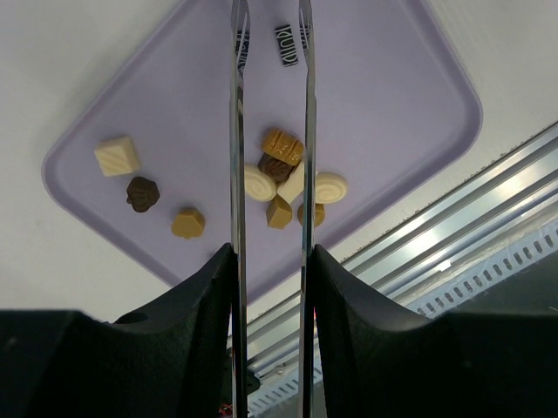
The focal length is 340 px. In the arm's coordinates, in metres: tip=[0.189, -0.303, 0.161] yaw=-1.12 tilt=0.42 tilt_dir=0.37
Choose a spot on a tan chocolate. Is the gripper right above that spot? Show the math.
Tan chocolate: pixel (282, 145)
Going straight down, the gripper lands at: (267, 159)
Gap right in the picture ≈ 0.011 m
Gap up in the picture ≈ 0.013 m
Picture right, in the arm's axes = (cos(yaw), sin(yaw)) = (cos(-1.12), sin(-1.12)) = (0.436, -0.900)
Picture up, in the arm's axes = (-sin(yaw), cos(yaw)) = (0.900, 0.436)
Move = gap right * picture right + gap up * picture up = 0.011 * (0.436, -0.900) + 0.013 * (0.900, 0.436) = (0.016, -0.004) m
Target = tip + move = (0.189, -0.303) + (0.016, -0.004) = (0.205, -0.307) m
Length of the move = sqrt(0.016^2 + (-0.004)^2) = 0.016 m
Lined up (within 0.02 m)? 0.016 < 0.02, so yes
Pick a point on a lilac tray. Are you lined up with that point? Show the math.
Lilac tray: pixel (399, 108)
Going straight down, the gripper lands at: (267, 159)
Gap right in the picture ≈ 0.103 m
Gap up in the picture ≈ 0.038 m
Picture right, in the arm's axes = (cos(yaw), sin(yaw)) = (cos(-1.12), sin(-1.12)) = (0.436, -0.900)
Picture up, in the arm's axes = (-sin(yaw), cos(yaw)) = (0.900, 0.436)
Move = gap right * picture right + gap up * picture up = 0.103 * (0.436, -0.900) + 0.038 * (0.900, 0.436) = (0.079, -0.076) m
Target = tip + move = (0.189, -0.303) + (0.079, -0.076) = (0.268, -0.379) m
Length of the move = sqrt(0.079^2 + (-0.076)^2) = 0.110 m
Lined up (within 0.02 m)? 0.110 >= 0.02, so no
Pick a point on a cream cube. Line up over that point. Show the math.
Cream cube: pixel (117, 156)
Going straight down, the gripper lands at: (267, 159)
Gap right in the picture ≈ -0.115 m
Gap up in the picture ≈ 0.004 m
Picture right, in the arm's axes = (cos(yaw), sin(yaw)) = (cos(-1.12), sin(-1.12)) = (0.436, -0.900)
Picture up, in the arm's axes = (-sin(yaw), cos(yaw)) = (0.900, 0.436)
Move = gap right * picture right + gap up * picture up = -0.115 * (0.436, -0.900) + 0.004 * (0.900, 0.436) = (-0.047, 0.105) m
Target = tip + move = (0.189, -0.303) + (-0.047, 0.105) = (0.142, -0.198) m
Length of the move = sqrt((-0.047)^2 + 0.105^2) = 0.115 m
Already lined up (within 0.02 m)? 0.115 >= 0.02, so no
